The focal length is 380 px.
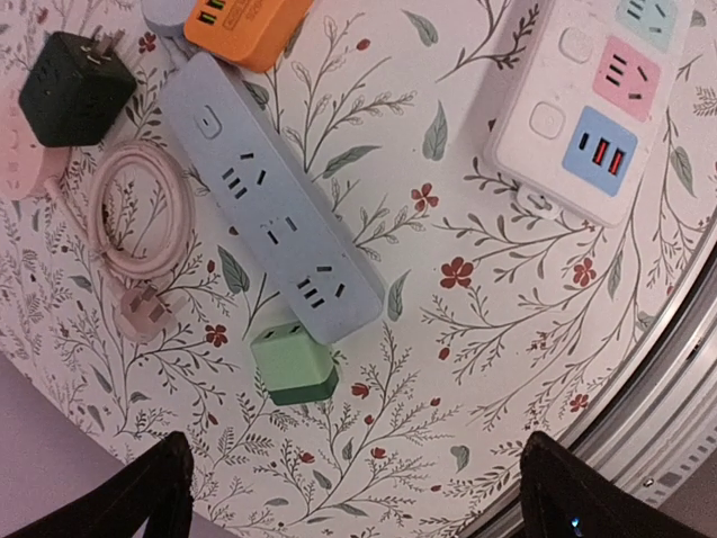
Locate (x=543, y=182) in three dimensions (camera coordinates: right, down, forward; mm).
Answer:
(85, -40, 161)

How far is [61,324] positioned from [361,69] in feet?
1.10

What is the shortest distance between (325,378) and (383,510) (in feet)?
0.50

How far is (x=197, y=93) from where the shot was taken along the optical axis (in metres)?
0.18

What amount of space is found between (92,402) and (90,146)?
0.25m

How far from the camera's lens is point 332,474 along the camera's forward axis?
0.884 ft

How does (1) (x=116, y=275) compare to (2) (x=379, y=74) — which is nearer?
(2) (x=379, y=74)

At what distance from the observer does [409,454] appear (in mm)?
252

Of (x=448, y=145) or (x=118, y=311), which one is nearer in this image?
(x=448, y=145)

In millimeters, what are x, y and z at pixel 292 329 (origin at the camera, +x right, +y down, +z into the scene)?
(-39, 36, 223)

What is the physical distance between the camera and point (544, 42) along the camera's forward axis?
142 mm

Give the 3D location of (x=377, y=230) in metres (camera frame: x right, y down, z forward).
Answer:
(0.011, -0.021, 0.211)

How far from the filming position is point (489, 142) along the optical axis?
0.551ft

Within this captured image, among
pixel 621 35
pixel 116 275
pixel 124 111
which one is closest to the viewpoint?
pixel 621 35

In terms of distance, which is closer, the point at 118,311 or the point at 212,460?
the point at 118,311

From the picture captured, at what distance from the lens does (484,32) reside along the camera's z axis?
0.17 metres

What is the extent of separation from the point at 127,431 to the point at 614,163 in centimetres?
43.3

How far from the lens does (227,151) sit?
0.18 meters

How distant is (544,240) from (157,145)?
0.24 m

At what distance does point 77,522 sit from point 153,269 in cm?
20.4

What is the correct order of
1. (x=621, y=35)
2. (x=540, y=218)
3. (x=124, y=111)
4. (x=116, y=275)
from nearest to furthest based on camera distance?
(x=621, y=35)
(x=540, y=218)
(x=124, y=111)
(x=116, y=275)

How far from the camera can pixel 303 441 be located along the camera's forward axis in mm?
264

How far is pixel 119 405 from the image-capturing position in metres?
0.30
